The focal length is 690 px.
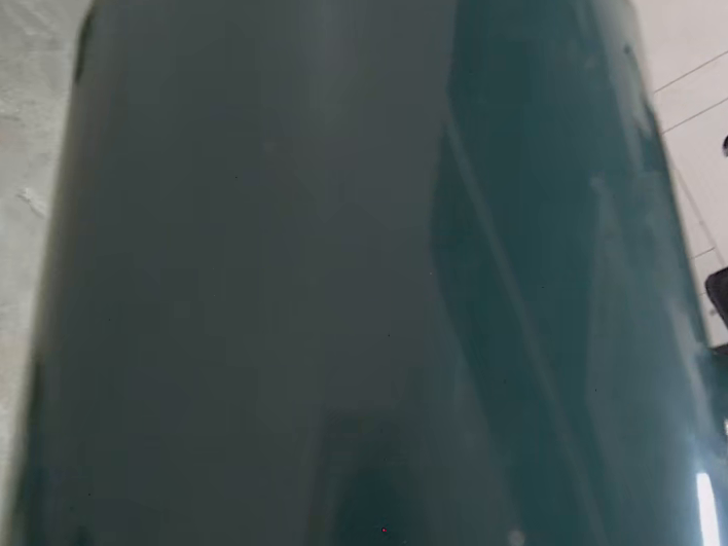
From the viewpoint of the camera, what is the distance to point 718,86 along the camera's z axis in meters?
0.64

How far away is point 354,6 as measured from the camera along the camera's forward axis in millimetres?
63

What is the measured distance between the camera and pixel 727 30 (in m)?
0.62

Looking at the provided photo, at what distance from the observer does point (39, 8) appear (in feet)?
1.48
